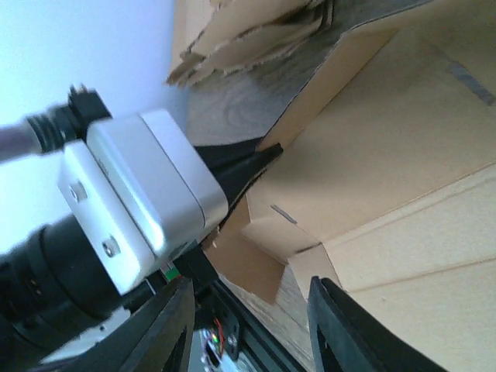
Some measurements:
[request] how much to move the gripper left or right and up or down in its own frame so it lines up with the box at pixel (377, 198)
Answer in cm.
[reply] right: 9.8, then down: 3.6
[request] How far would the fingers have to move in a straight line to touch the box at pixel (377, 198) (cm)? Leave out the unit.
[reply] 17.2
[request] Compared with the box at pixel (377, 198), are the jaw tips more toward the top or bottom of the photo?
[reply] bottom
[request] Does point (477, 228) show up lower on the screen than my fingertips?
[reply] no
